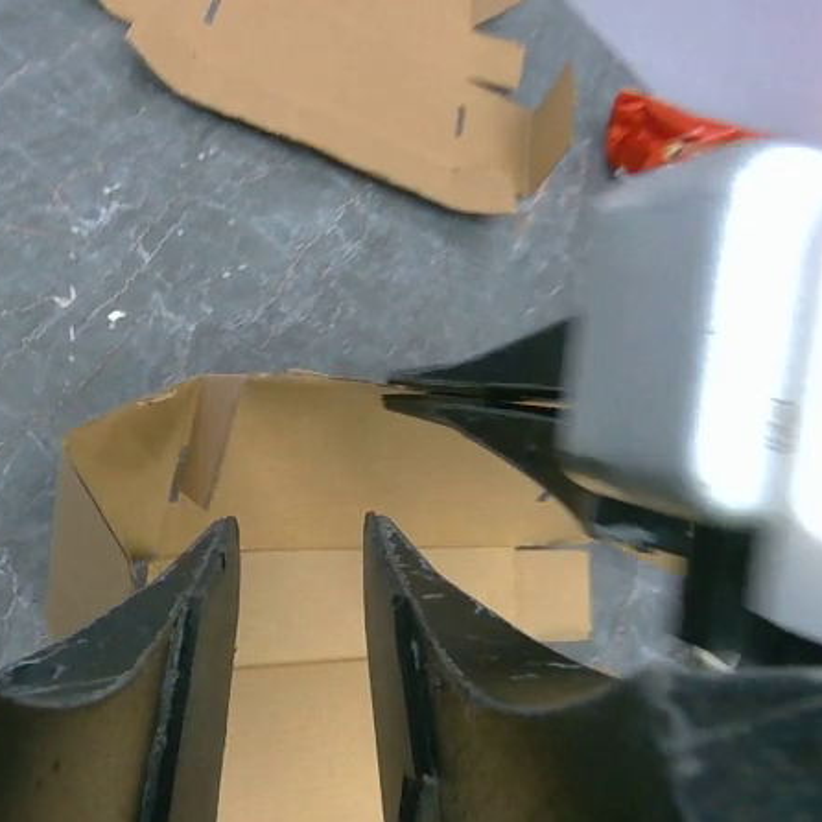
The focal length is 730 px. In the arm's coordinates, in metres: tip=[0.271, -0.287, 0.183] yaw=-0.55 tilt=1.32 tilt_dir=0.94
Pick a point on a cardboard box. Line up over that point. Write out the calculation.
Cardboard box: pixel (292, 456)
Spot straight below the gripper: (176, 660)
Gap right in the image ≈ 0.026 m
Gap up in the image ≈ 0.061 m
Image right, in the arm's axes = (cos(yaw), sin(yaw)) = (cos(-0.55), sin(-0.55)) = (0.853, -0.523)
Image up, in the arm's axes = (-sin(yaw), cos(yaw)) = (0.523, 0.853)
Move = gap right × image right + gap up × image up = 0.026 × (0.853, -0.523) + 0.061 × (0.523, 0.853) = (0.054, 0.038) m
New position = tip + move = (0.271, -0.287) + (0.054, 0.038) = (0.325, -0.249) m
Distance to move = √(0.054² + 0.038²) = 0.066 m
Lined up before the move (within 0.02 m)? 0.066 ≥ 0.02, so no
